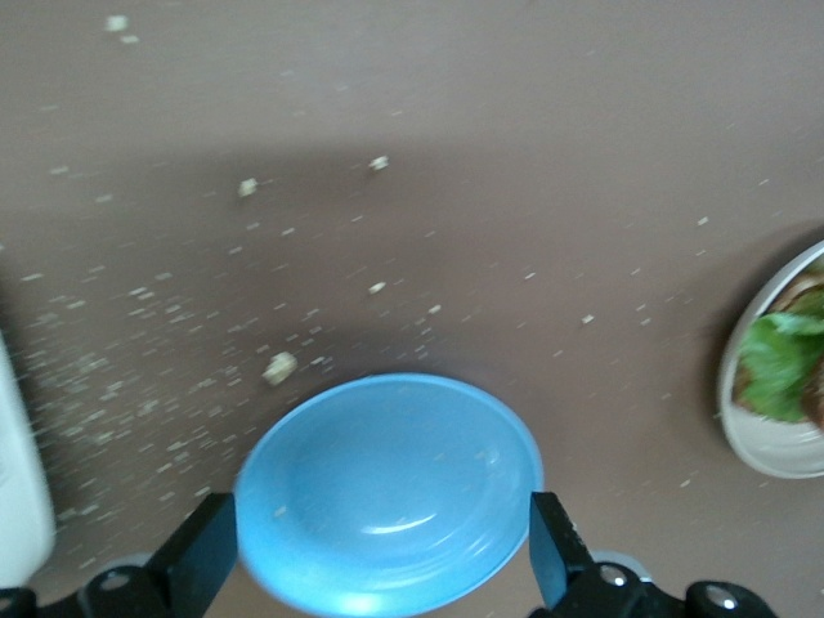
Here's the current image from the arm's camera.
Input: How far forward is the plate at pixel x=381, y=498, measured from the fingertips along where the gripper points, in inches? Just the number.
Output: 6.6
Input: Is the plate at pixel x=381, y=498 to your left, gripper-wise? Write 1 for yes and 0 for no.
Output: 1
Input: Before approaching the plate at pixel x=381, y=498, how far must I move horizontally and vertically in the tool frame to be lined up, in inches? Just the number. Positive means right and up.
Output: -0.5, -3.1
